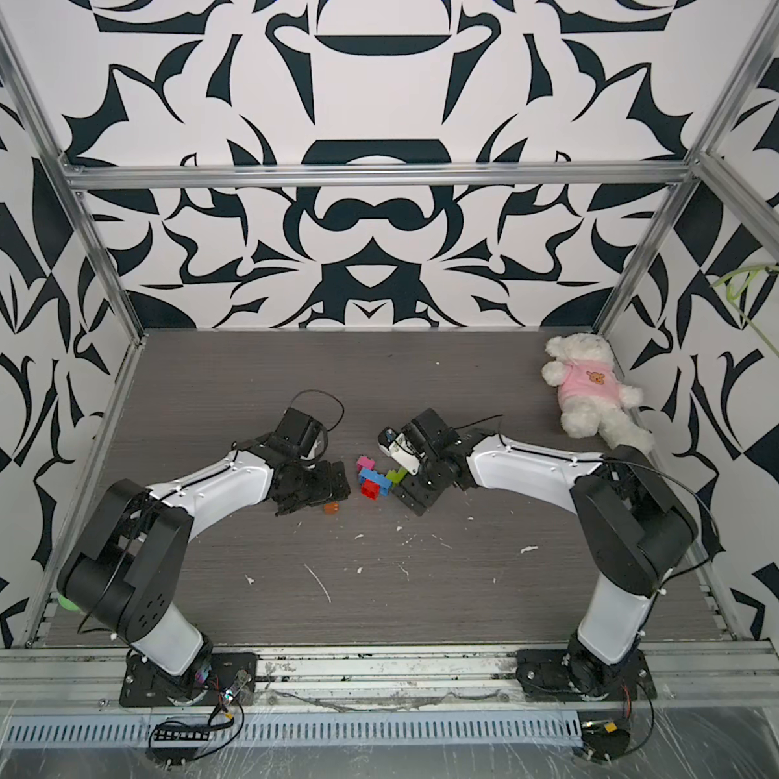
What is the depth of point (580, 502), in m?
0.500
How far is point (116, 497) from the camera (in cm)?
47.8
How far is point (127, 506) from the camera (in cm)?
47.4
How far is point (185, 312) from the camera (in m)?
1.221
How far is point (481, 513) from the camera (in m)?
0.930
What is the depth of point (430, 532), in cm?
90.7
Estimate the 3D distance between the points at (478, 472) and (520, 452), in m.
0.070
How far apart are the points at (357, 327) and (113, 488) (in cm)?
84.6
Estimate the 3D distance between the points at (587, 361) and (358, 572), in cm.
64.7
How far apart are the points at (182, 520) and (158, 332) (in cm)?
88.5
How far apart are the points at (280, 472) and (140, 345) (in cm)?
72.8
